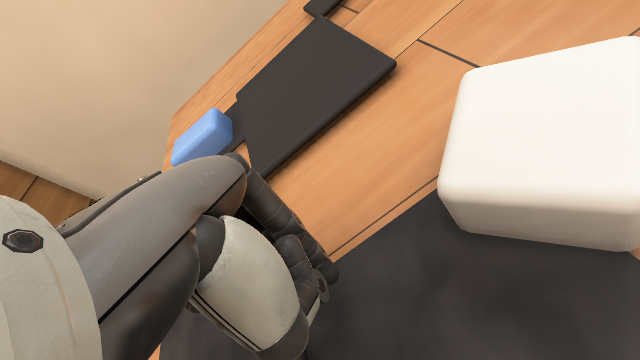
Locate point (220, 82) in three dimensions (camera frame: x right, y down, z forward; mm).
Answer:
(-204, -199, 585)

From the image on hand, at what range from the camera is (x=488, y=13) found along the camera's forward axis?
23.7cm

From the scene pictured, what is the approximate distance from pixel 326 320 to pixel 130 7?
792 millimetres

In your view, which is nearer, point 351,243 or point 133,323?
point 133,323

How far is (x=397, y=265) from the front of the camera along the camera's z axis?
0.166m

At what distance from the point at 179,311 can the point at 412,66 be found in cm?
26.2

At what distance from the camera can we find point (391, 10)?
1.087 ft

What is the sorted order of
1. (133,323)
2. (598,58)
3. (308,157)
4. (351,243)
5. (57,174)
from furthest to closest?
(57,174) → (308,157) → (351,243) → (598,58) → (133,323)

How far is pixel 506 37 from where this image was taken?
0.698 ft

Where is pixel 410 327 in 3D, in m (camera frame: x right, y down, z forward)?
(0.046, 0.075, 0.145)

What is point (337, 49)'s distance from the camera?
0.329 metres

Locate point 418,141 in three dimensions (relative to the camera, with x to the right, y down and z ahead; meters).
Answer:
(0.073, -0.028, 0.211)

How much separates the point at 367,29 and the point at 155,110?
682 mm

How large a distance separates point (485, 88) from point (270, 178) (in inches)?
8.36

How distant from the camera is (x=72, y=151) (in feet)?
2.596

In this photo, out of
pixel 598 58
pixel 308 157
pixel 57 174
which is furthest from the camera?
pixel 57 174

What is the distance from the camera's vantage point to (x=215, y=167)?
0.095 meters

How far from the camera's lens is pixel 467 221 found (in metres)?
0.140

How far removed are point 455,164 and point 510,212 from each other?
0.029m

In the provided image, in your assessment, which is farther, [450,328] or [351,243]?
[351,243]

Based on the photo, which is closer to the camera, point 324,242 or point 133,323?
point 133,323

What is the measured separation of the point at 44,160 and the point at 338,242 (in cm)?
96.6

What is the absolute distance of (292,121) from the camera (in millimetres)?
305
